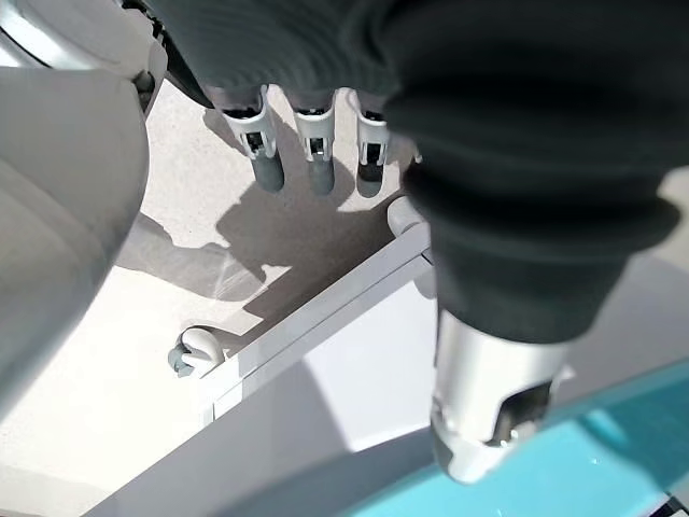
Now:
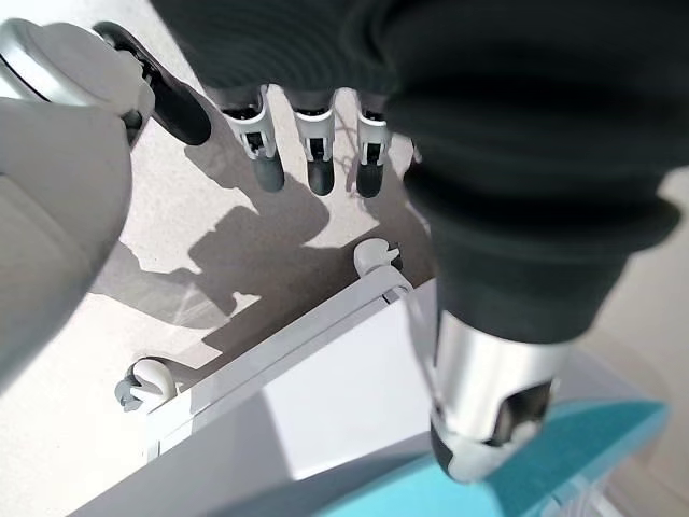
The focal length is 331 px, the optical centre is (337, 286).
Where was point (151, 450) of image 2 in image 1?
[206, 413]
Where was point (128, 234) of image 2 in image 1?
[160, 207]
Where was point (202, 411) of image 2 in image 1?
[250, 375]
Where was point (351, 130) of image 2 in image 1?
hidden
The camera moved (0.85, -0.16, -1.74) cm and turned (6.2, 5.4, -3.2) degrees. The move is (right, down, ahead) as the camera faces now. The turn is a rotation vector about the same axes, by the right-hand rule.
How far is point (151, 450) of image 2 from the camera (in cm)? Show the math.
In image 1: (206, 413)
Lens distortion: small
Corrected for the turn = (206, 413) rotated by (-6.2, -5.4, 3.2) degrees = (152, 454)
Disparity in y = 454 − 450 = 4 px, too small to triangulate
Depth ≈ 63.4 cm
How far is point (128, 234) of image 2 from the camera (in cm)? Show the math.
In image 1: (160, 207)
Lens distortion: small
Corrected for the turn = (160, 207) rotated by (-6.2, -5.4, 3.2) degrees = (126, 230)
Disparity in y = 230 − 234 = -4 px, too small to triangulate
Depth ≈ 66.8 cm
